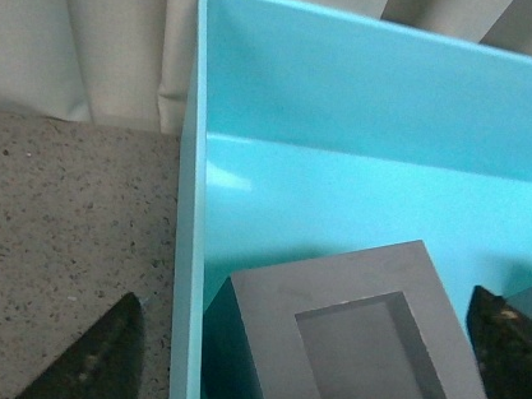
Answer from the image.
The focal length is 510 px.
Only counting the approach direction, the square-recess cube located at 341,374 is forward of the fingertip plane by 5.1 cm.
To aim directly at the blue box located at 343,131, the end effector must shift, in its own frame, down.
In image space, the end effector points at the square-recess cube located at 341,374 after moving down.
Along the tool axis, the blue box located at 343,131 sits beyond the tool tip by 22.2 cm.
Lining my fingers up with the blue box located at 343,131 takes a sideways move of 4.8 cm to the right.
